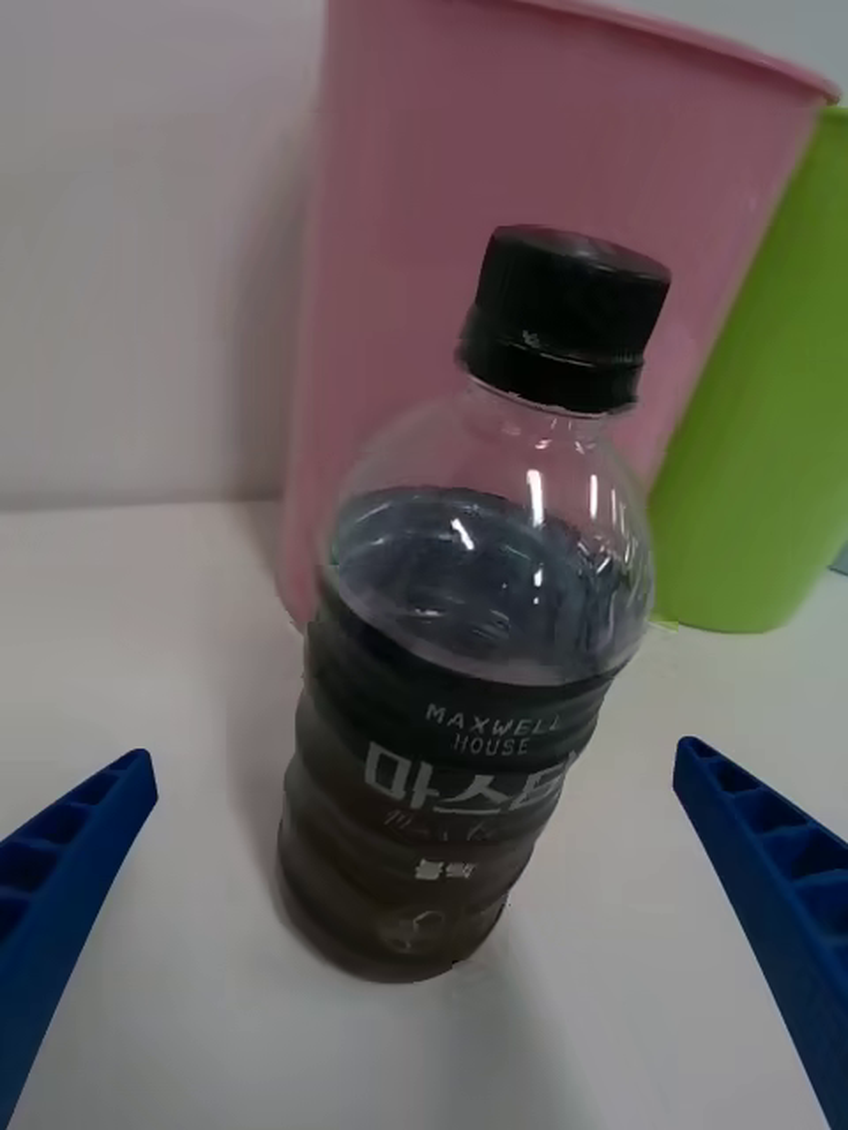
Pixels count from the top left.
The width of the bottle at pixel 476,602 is 61 mm.
